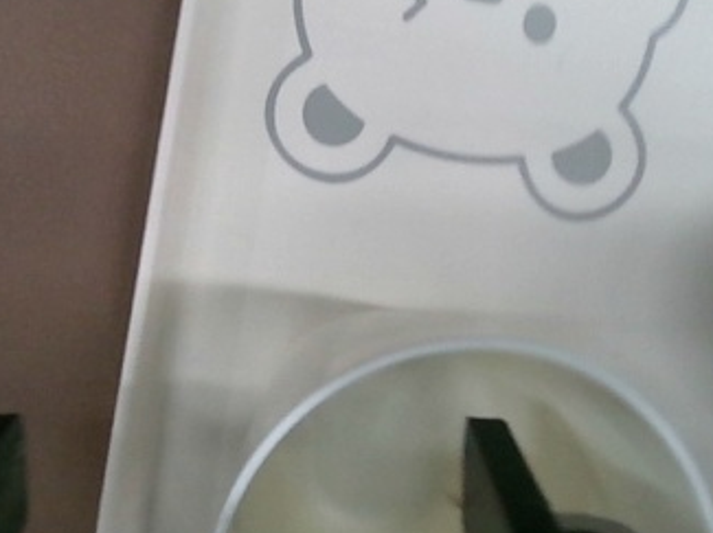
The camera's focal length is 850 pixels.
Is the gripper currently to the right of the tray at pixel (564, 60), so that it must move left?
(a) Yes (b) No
b
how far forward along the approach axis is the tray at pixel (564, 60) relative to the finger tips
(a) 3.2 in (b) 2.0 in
b
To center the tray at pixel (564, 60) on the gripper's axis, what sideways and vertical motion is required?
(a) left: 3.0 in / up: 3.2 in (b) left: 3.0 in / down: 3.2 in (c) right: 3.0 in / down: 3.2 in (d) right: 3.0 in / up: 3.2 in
d
